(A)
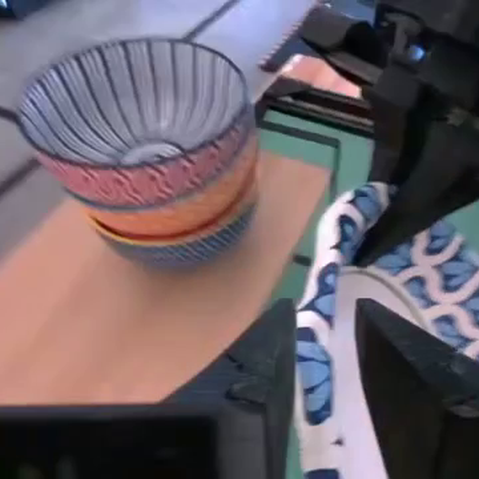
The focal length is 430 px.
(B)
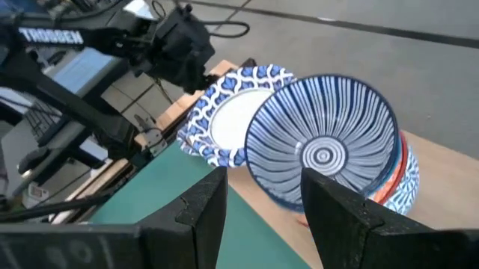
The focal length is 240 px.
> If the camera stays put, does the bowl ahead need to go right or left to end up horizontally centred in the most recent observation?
left
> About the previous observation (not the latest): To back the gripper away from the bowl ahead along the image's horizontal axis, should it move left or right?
right
